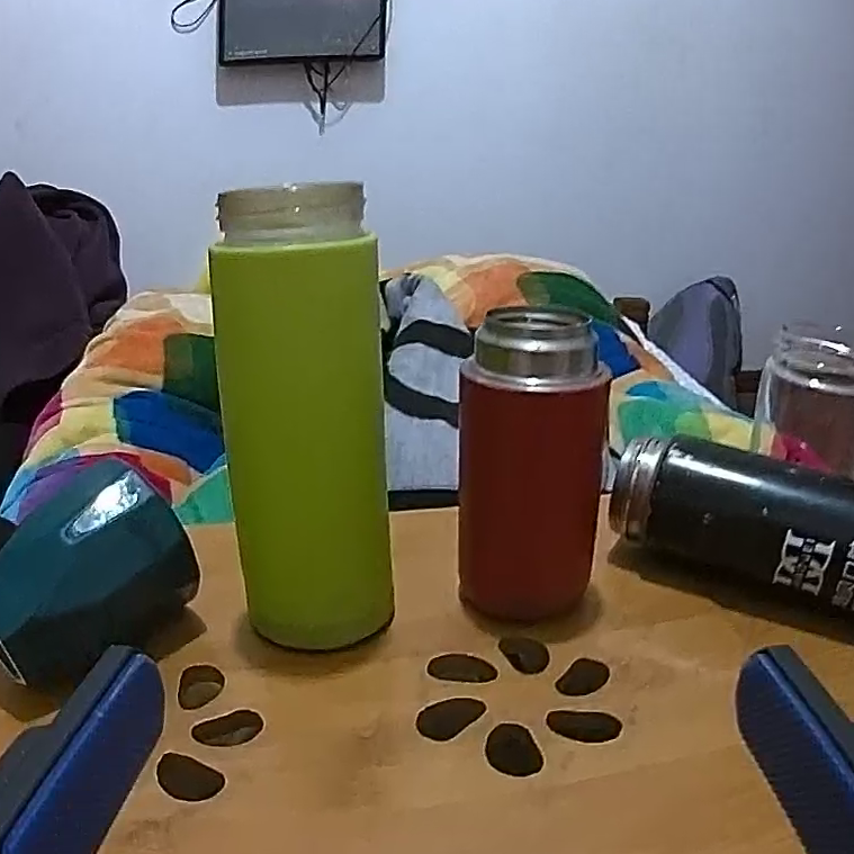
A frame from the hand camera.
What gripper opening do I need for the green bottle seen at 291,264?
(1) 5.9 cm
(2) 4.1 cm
(1) 5.9 cm
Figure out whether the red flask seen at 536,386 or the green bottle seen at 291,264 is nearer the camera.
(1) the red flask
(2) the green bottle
(2) the green bottle
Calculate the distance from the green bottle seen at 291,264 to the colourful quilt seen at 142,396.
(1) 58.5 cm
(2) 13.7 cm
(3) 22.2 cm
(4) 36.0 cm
(1) 58.5 cm
